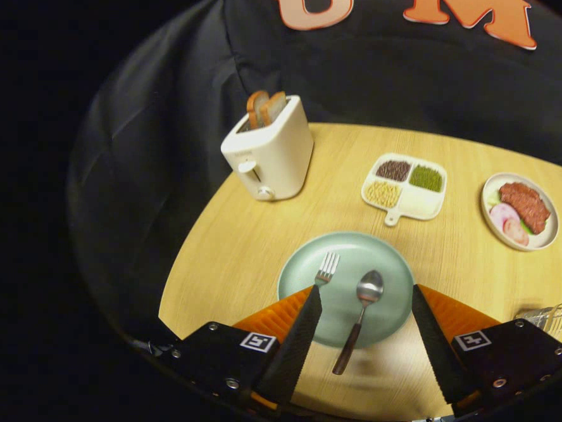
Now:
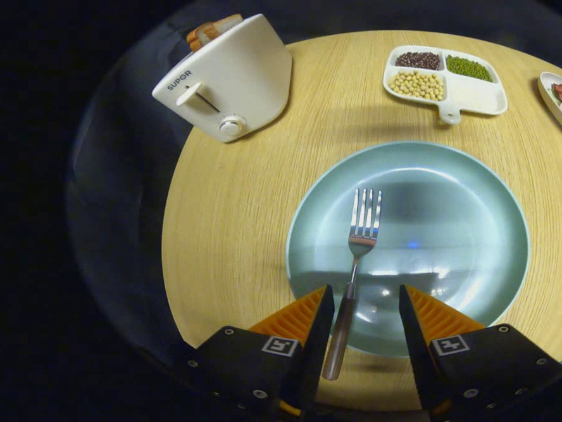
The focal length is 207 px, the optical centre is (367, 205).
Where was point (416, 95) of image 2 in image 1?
[377, 202]
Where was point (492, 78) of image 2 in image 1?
[441, 188]
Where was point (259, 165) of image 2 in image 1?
[275, 223]
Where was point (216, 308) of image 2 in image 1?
[211, 302]
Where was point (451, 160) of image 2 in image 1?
[380, 246]
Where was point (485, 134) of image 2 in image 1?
[416, 232]
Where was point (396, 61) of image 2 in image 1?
[377, 170]
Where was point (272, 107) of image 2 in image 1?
[293, 187]
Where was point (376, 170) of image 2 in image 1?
[339, 245]
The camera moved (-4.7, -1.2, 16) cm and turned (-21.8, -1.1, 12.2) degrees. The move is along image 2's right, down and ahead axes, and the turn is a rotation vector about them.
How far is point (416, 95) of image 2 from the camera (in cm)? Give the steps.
In image 1: (377, 202)
Lens distortion: too large to triangulate
Depth ≈ 21.0 cm
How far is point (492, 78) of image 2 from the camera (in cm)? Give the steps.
In image 1: (441, 188)
Lens distortion: too large to triangulate
Depth ≈ 20.6 cm
